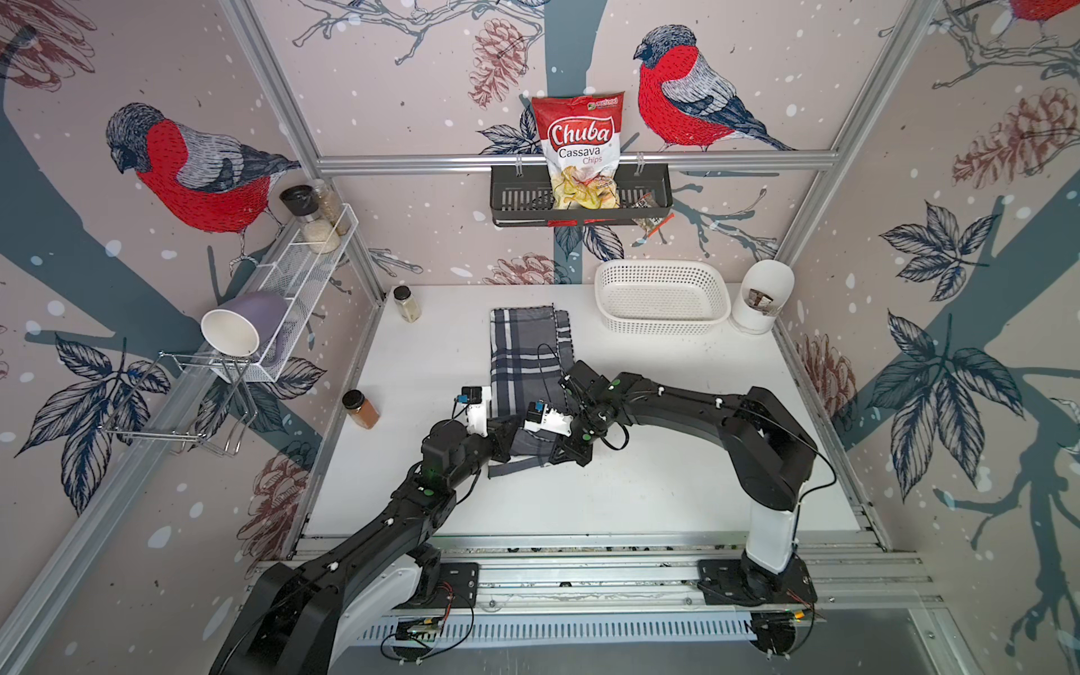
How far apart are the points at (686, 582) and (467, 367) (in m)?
0.671
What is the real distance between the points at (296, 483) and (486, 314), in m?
0.600
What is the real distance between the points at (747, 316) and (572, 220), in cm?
53.4
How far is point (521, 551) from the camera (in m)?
0.811
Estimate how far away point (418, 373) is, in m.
1.054
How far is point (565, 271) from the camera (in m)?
1.245
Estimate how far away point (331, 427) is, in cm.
101.4
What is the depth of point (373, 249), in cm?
116.6
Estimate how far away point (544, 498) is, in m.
0.859
